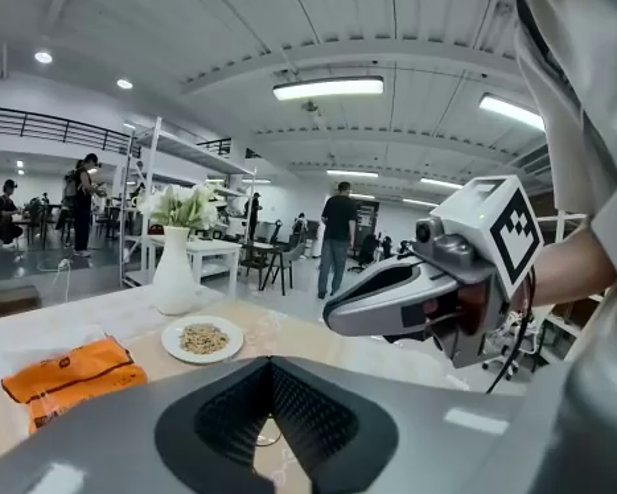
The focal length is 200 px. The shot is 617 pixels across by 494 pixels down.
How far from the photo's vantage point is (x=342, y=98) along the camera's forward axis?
8.436ft

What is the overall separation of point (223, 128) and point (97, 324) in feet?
12.54

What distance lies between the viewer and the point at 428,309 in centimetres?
13.9

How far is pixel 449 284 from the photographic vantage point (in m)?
0.13

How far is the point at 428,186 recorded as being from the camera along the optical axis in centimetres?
509.6

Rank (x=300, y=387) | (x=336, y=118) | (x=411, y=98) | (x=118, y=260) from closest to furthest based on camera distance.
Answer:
(x=300, y=387), (x=118, y=260), (x=411, y=98), (x=336, y=118)

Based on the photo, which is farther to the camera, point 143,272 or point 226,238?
point 226,238

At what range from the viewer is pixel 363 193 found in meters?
5.25

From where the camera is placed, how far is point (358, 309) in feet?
0.49

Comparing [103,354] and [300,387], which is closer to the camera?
[300,387]

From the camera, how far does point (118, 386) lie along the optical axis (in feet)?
0.41

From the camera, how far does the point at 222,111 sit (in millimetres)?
2921

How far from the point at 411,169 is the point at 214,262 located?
16.454 feet

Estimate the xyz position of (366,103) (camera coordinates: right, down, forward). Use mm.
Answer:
(922, -2088, 2627)

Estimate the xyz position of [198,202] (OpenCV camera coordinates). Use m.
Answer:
(-0.229, -0.099, 0.377)

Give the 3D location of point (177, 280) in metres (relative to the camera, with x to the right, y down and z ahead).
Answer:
(-0.280, 0.072, 0.365)

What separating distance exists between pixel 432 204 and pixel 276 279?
461.8 centimetres

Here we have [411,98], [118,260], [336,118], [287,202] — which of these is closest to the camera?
[118,260]

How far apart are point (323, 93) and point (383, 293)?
2.53 m

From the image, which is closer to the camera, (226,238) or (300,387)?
(300,387)

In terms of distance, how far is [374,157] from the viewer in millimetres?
4469

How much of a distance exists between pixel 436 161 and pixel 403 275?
5099 millimetres

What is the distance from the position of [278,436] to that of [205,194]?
1.460ft
